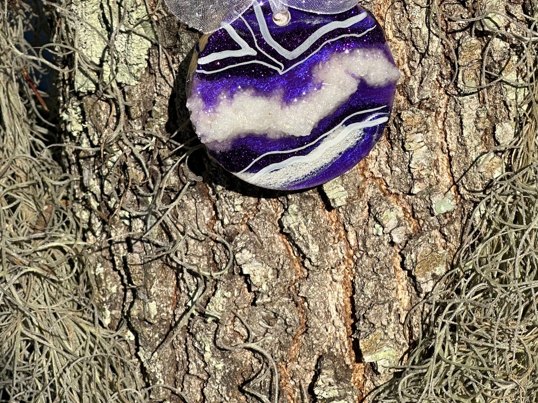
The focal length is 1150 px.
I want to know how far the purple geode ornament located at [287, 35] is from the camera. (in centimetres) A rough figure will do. Approximately 44 centimetres.
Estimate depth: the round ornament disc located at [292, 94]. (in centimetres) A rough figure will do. Approximately 43 centimetres.
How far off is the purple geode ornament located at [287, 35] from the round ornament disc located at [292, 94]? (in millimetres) Approximately 22 millimetres.
